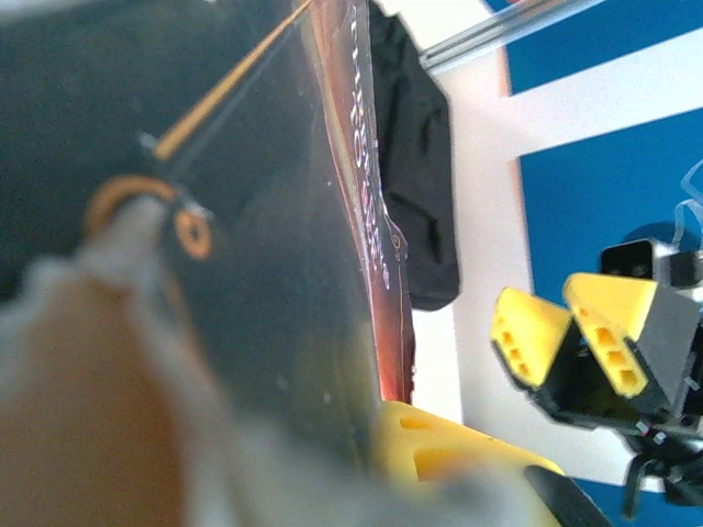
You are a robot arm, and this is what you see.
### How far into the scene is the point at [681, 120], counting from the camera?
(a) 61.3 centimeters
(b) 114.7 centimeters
(a)

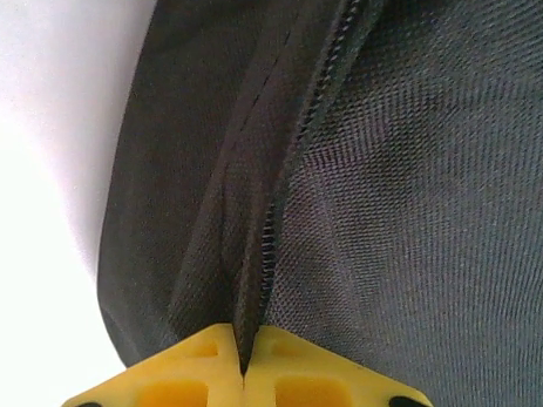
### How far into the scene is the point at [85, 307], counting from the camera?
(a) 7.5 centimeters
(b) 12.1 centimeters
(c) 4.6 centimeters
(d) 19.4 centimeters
(d)

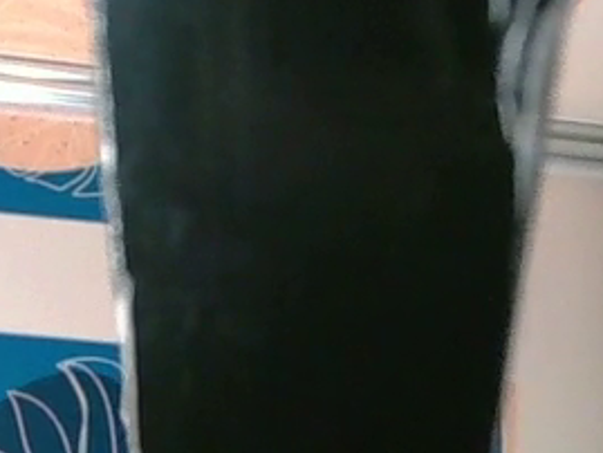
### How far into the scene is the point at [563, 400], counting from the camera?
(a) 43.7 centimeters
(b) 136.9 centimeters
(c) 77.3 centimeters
(c)

